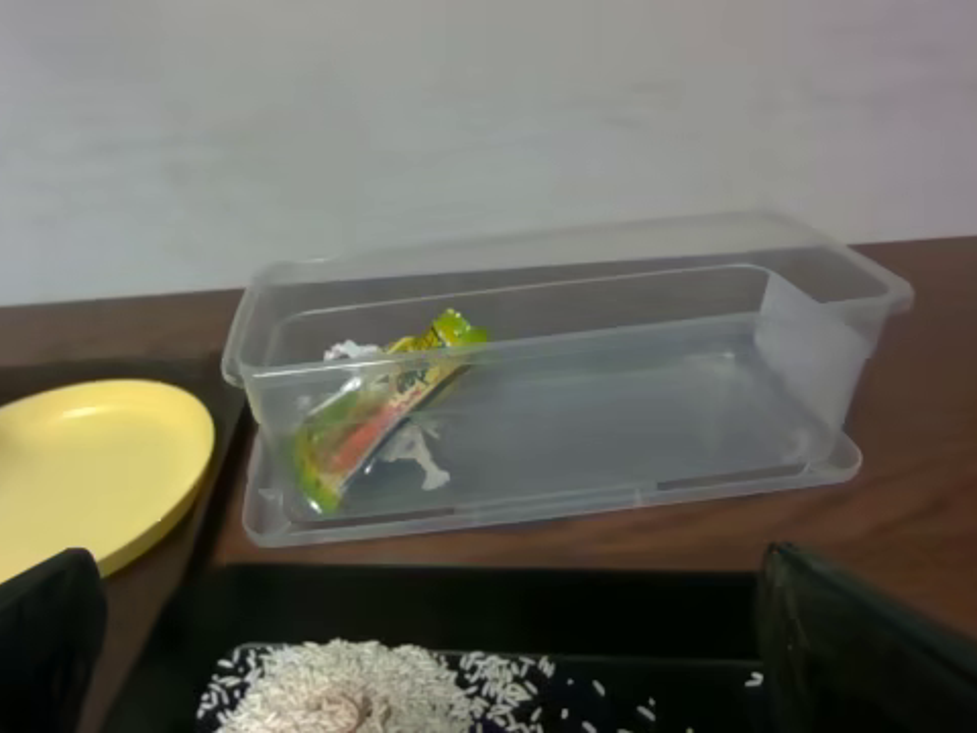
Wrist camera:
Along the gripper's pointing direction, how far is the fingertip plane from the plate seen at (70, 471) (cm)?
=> roughly 26.1 cm
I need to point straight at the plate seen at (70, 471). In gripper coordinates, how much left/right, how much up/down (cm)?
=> 21.0 cm left and 15.3 cm down
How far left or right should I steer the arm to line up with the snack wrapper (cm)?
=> 3.4 cm left
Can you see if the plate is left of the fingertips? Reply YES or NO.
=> YES
